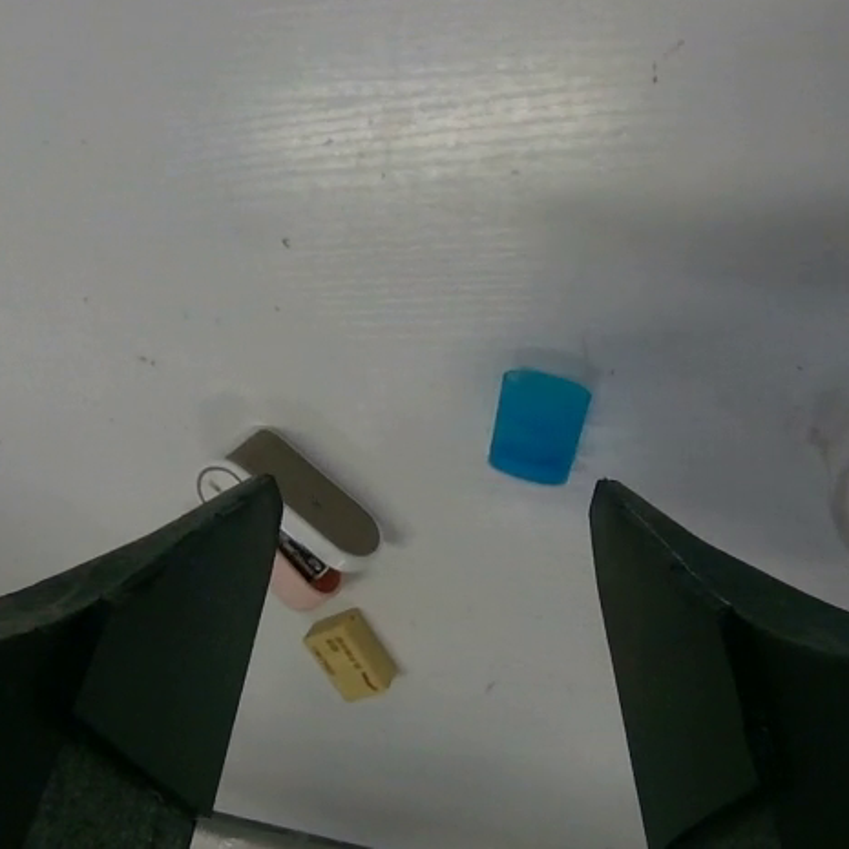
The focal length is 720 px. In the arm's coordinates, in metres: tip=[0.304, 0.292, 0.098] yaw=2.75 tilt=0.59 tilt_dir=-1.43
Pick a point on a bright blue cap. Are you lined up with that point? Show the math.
Bright blue cap: pixel (543, 406)
Spot straight below the gripper: (519, 386)
Error right in the picture ≈ 0.007 m
Error up in the picture ≈ -0.006 m
Picture right, in the arm's axes = (cos(yaw), sin(yaw)) = (cos(2.75), sin(2.75)) = (-0.924, 0.382)
Picture up, in the arm's axes = (-sin(yaw), cos(yaw)) = (-0.382, -0.924)
Move = error right × picture right + error up × picture up = 0.007 × (-0.924, 0.382) + (-0.006) × (-0.382, -0.924) = (-0.004, 0.008) m
New position = tip + move = (0.304, 0.292) + (-0.004, 0.008) = (0.300, 0.300) m
Distance to move = √((-0.004)² + 0.008²) = 0.009 m
Lined up (within 0.02 m)? 0.009 < 0.02, so yes
